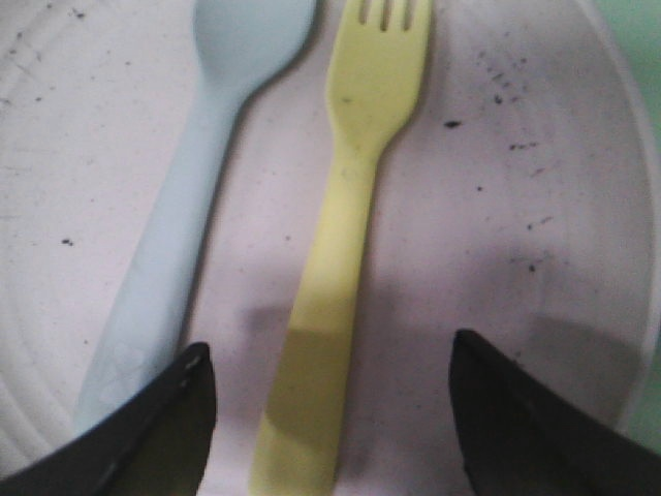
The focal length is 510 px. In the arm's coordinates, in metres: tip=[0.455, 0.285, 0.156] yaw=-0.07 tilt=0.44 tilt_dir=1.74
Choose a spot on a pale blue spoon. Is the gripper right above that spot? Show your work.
Pale blue spoon: at (246, 38)
Going straight down, the gripper lands at: (347, 361)
Gap right in the image: about -0.025 m
Gap up in the image: about 0.086 m
Image right, in the arm's axes = (cos(yaw), sin(yaw)) = (cos(-0.07), sin(-0.07)) = (0.998, -0.070)
Image up, in the arm's axes = (-sin(yaw), cos(yaw)) = (0.070, 0.998)
Move = gap right * image right + gap up * image up = -0.025 * (0.998, -0.070) + 0.086 * (0.070, 0.998) = (-0.019, 0.088) m
New position = tip + move = (0.455, 0.285) + (-0.019, 0.088) = (0.436, 0.373) m
Distance to move = sqrt((-0.019)^2 + 0.088^2) = 0.090 m
Lined up (within 0.02 m)? 0.090 >= 0.02, so no
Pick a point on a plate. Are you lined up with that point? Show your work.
Plate: at (512, 229)
Going straight down, the gripper lands at: (347, 361)
Gap right in the image: about 0.046 m
Gap up in the image: about 0.034 m
Image right, in the arm's axes = (cos(yaw), sin(yaw)) = (cos(-0.07), sin(-0.07)) = (0.998, -0.070)
Image up, in the arm's axes = (-sin(yaw), cos(yaw)) = (0.070, 0.998)
Move = gap right * image right + gap up * image up = 0.046 * (0.998, -0.070) + 0.034 * (0.070, 0.998) = (0.048, 0.031) m
New position = tip + move = (0.455, 0.285) + (0.048, 0.031) = (0.503, 0.316) m
Distance to move = sqrt(0.048^2 + 0.031^2) = 0.057 m
Lined up (within 0.02 m)? 0.057 >= 0.02, so no
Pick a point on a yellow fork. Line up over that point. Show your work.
Yellow fork: at (377, 62)
Going straight down, the gripper lands at: (347, 361)
Gap right in the image: about 0.009 m
Gap up in the image: about 0.080 m
Image right, in the arm's axes = (cos(yaw), sin(yaw)) = (cos(-0.07), sin(-0.07)) = (0.998, -0.070)
Image up, in the arm's axes = (-sin(yaw), cos(yaw)) = (0.070, 0.998)
Move = gap right * image right + gap up * image up = 0.009 * (0.998, -0.070) + 0.080 * (0.070, 0.998) = (0.015, 0.079) m
New position = tip + move = (0.455, 0.285) + (0.015, 0.079) = (0.470, 0.364) m
Distance to move = sqrt(0.015^2 + 0.079^2) = 0.080 m
Lined up to begin with (within 0.02 m)? 0.080 >= 0.02, so no
